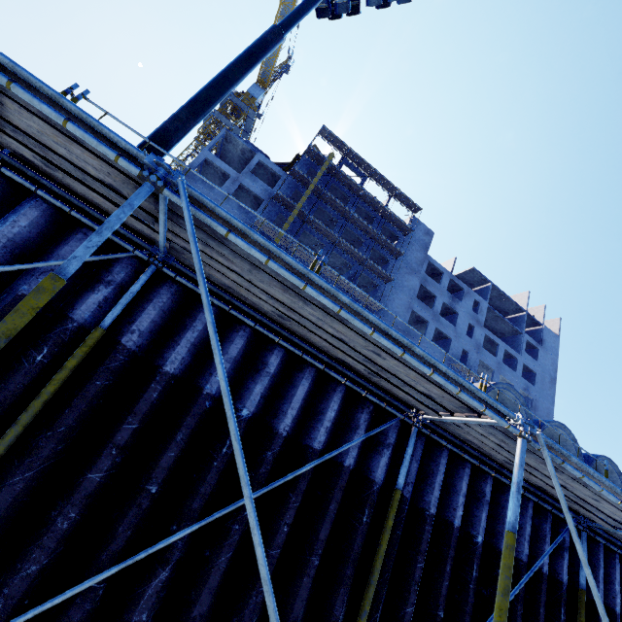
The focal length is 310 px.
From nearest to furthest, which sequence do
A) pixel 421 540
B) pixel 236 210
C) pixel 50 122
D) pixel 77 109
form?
1. pixel 77 109
2. pixel 50 122
3. pixel 421 540
4. pixel 236 210

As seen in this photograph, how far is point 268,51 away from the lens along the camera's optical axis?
20.7 feet

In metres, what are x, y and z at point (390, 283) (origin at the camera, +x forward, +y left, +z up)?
(37.09, -9.45, 3.30)

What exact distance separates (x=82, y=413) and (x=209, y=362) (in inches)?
49.8

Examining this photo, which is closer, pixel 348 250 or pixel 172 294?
pixel 172 294

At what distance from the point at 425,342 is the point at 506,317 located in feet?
73.4

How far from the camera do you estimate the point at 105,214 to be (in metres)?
3.49

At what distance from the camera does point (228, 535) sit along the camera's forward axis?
3.23 m

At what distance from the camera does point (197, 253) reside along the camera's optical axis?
6.93 ft

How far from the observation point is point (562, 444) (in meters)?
7.12

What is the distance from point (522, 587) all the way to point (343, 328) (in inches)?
200

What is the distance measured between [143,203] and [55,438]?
2.29 m

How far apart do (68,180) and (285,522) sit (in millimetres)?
4188

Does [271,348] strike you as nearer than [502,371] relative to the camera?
Yes

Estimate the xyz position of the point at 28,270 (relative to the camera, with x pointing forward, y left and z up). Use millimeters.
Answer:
(3162, 2871, 410)

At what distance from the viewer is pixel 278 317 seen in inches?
143

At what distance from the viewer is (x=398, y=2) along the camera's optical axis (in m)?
9.51

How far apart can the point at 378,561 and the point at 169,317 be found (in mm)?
3785

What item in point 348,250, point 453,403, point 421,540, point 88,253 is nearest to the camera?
point 88,253

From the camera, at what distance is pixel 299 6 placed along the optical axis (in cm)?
699

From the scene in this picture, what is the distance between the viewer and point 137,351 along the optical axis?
11.0ft

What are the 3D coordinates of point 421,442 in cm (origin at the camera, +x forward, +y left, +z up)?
(453, -161, -192)

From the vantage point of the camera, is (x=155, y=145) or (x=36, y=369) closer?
(x=36, y=369)
